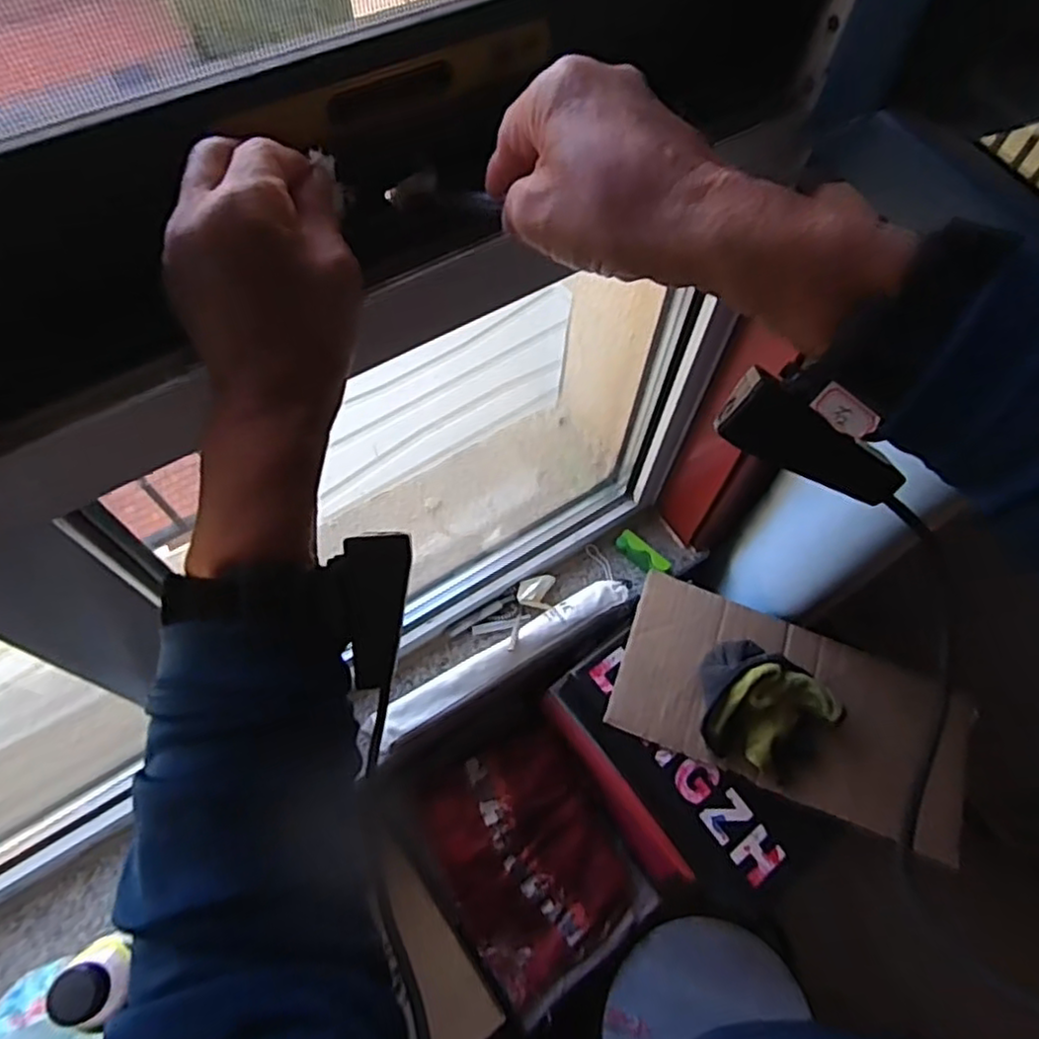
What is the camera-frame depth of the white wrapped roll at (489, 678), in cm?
81.8
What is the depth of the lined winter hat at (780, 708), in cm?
71.6
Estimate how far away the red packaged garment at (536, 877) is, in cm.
88.6
